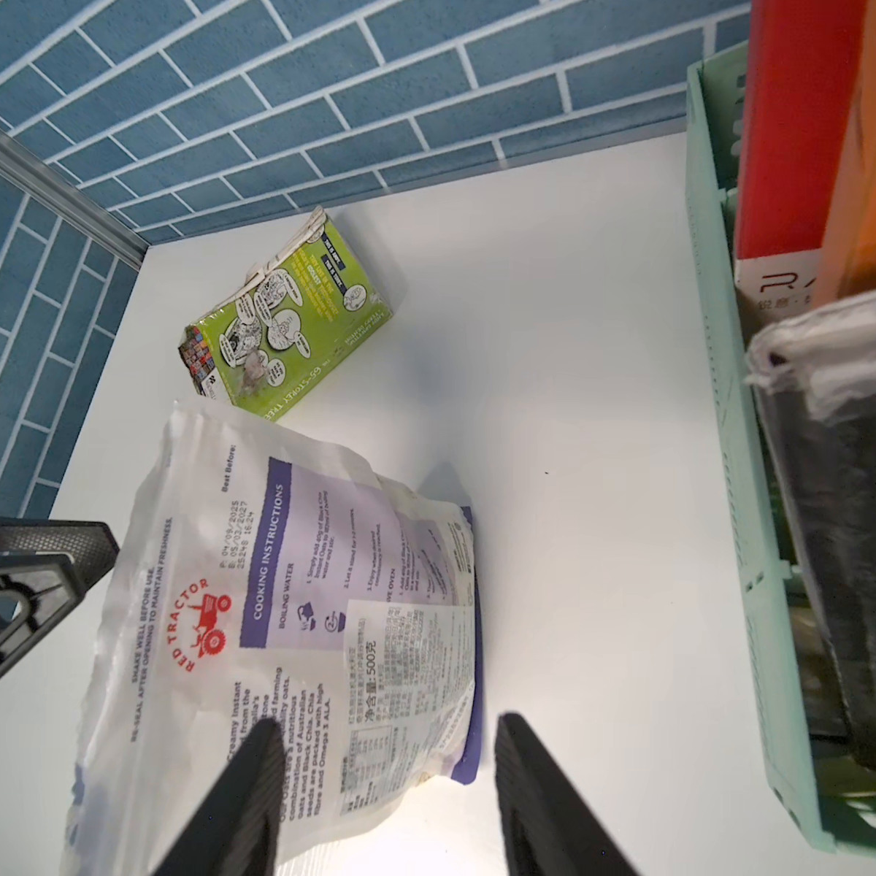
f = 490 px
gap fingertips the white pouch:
8.9 cm
